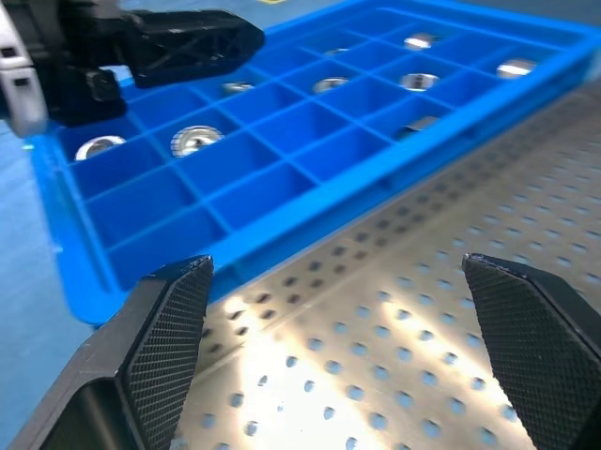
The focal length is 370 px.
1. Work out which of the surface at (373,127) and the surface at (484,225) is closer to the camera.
The surface at (484,225).
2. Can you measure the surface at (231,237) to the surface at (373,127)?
About 15.7 cm.
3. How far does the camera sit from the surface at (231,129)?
About 30.0 cm.
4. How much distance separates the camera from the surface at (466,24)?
About 37.4 cm.
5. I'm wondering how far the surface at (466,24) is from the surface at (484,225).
About 25.1 cm.
